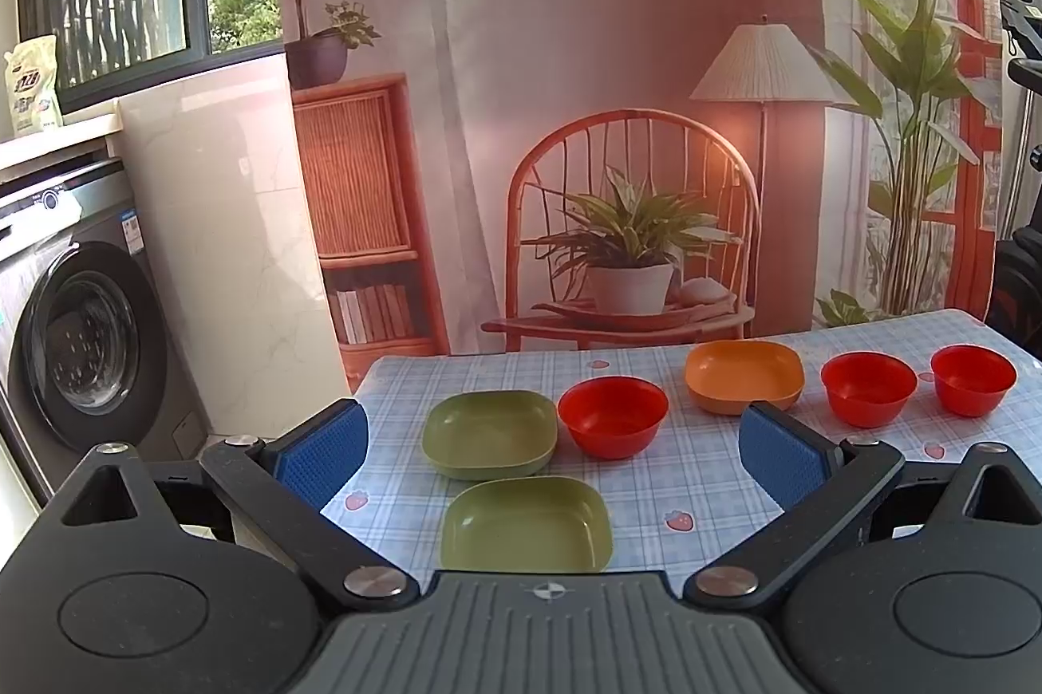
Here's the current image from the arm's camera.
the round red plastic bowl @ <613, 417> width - 11.2 centimetres.
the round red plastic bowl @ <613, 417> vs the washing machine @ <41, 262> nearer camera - The round red plastic bowl.
